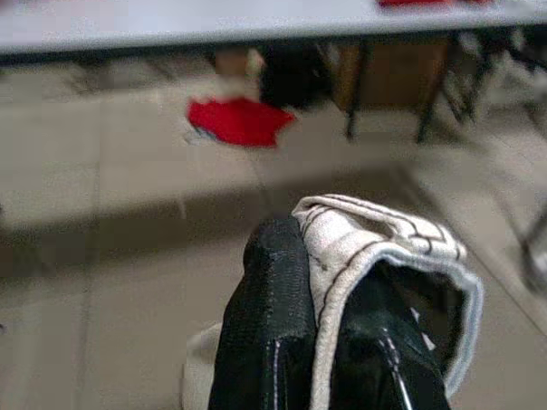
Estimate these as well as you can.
(1) distance camera the spot at x=534, y=406
Solution: The camera's distance to the spot at x=534, y=406 comes out to 78.5 cm.
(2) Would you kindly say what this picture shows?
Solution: A black gripper is close to a piece of off-white fabric with dark stitching, above a tiled floor with a red item lying farther back.
(3) Guess how far the spot at x=81, y=260 is from the lens.
Solution: The image puts the spot at x=81, y=260 at a depth of 96.0 cm.
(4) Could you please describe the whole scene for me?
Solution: The view looks across a pale tiled floor, with a black gripper and an off-white stitched fabric item in the foreground. Farther back, a red item lies on the floor near a dark object, with brown box-like objects and dark legs behind it. A light-coloured tabletop runs across the top of the blurry picture.
(5) So is the spot at x=382, y=235 further from the camera than 11 cm, would you say?
Solution: no
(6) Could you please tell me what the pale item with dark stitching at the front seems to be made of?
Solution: Thick woven fabric
